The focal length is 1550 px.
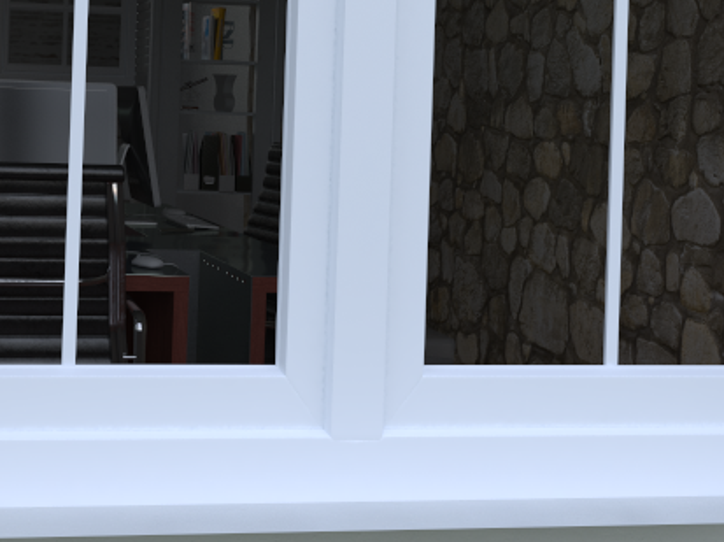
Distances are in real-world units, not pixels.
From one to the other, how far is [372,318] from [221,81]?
5.85m

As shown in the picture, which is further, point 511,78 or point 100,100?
point 511,78

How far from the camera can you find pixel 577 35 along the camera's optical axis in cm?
466

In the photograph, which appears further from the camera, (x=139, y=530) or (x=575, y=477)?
(x=575, y=477)

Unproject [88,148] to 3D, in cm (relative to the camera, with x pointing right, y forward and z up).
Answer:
(-75, 422, 33)

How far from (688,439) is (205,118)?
24.7 feet

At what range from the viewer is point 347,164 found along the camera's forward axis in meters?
1.99

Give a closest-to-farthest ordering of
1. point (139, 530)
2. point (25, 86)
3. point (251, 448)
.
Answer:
point (139, 530), point (251, 448), point (25, 86)

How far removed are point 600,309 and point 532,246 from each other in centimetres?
47

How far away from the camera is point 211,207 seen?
367 inches

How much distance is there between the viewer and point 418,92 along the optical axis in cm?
203

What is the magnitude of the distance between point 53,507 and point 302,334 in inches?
14.9

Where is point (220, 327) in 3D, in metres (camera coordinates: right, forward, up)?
(-0.39, 4.36, -0.16)

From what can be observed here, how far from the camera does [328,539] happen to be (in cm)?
219

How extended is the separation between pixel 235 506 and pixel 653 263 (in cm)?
249

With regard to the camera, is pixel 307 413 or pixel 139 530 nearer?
pixel 139 530

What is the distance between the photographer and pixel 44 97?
4.19m

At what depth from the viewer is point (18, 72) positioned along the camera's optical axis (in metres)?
7.66

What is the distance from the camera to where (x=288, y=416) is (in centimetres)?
202

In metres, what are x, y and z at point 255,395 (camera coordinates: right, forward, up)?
(-0.14, 2.00, -0.16)

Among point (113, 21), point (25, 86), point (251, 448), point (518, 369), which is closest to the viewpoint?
point (251, 448)

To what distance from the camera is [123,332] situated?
3.76m

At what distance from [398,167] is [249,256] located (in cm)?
249
